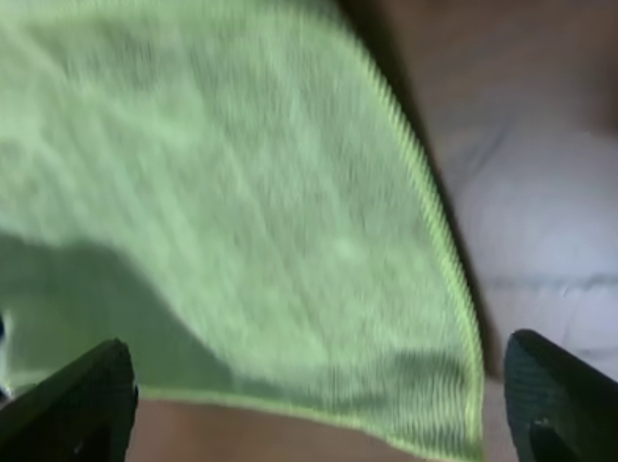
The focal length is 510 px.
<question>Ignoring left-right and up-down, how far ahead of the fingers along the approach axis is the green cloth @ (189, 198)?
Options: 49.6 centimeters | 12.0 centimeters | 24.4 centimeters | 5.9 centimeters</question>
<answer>12.0 centimeters</answer>
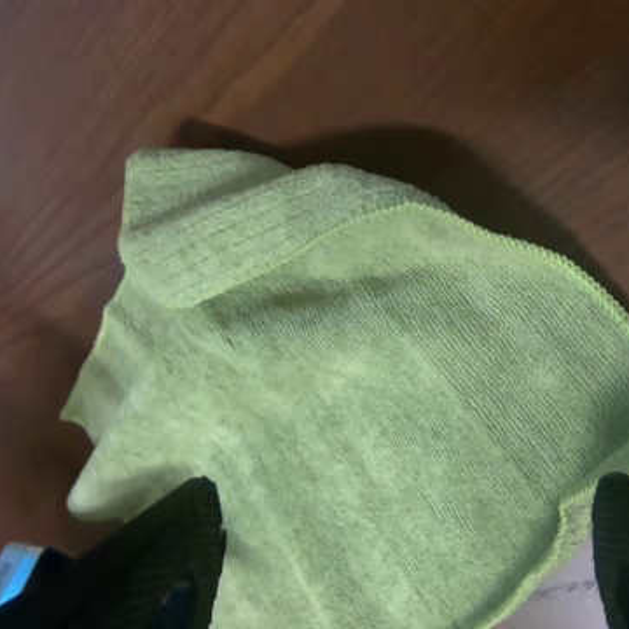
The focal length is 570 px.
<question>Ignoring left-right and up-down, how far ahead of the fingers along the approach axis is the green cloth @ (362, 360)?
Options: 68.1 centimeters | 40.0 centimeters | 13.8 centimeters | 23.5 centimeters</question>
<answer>13.8 centimeters</answer>
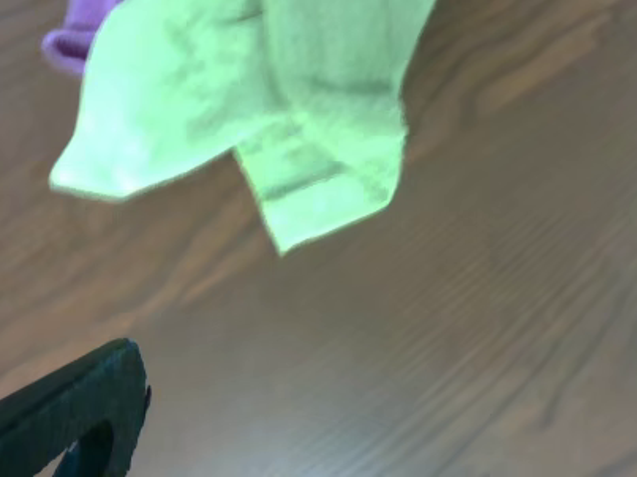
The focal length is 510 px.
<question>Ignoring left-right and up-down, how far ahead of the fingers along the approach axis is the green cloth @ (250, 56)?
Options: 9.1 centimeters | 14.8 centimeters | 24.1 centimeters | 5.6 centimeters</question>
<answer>24.1 centimeters</answer>
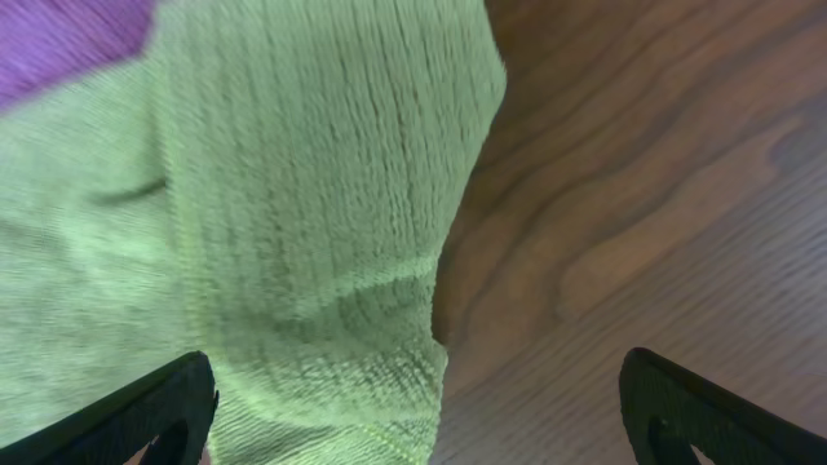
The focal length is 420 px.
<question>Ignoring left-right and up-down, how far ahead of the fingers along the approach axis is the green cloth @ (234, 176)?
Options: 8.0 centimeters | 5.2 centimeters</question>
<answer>5.2 centimeters</answer>
